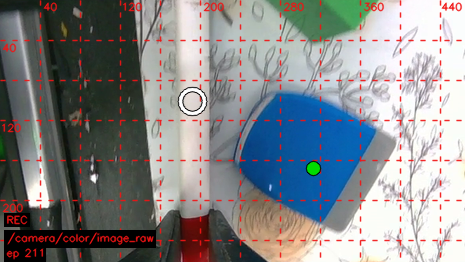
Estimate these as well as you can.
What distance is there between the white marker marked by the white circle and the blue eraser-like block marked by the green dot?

Measured point to point, the white marker marked by the white circle and the blue eraser-like block marked by the green dot are 51 mm apart.

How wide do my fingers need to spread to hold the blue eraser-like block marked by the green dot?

The width of the blue eraser-like block marked by the green dot is 54 mm.

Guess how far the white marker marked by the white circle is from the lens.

Relative to the camera, the white marker marked by the white circle sits at a depth of 124 mm.

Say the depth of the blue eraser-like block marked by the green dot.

In camera coordinates, the blue eraser-like block marked by the green dot has a depth of 128 mm.

